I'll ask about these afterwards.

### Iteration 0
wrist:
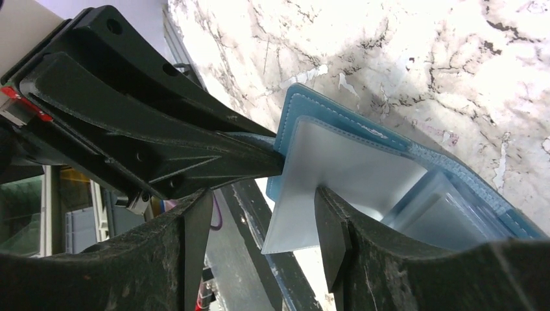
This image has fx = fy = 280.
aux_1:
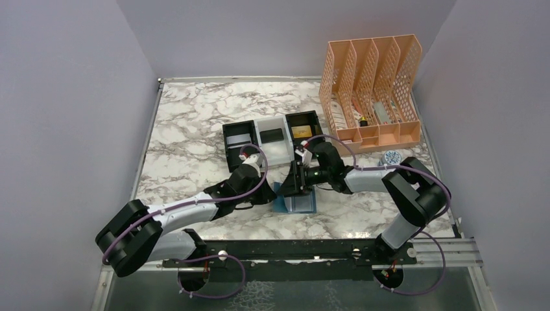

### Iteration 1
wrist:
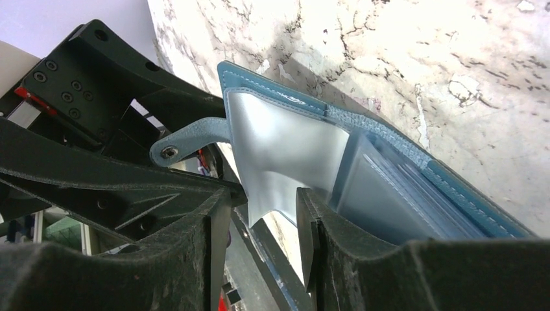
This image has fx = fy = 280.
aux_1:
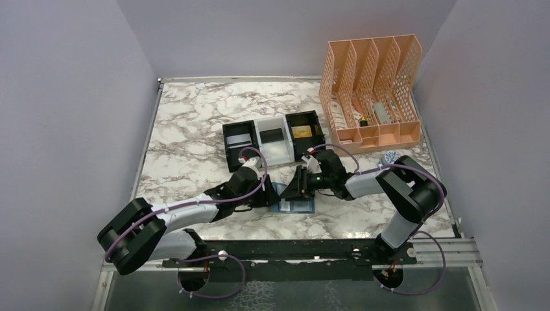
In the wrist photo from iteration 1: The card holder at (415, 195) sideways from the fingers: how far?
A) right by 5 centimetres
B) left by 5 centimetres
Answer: A) right by 5 centimetres
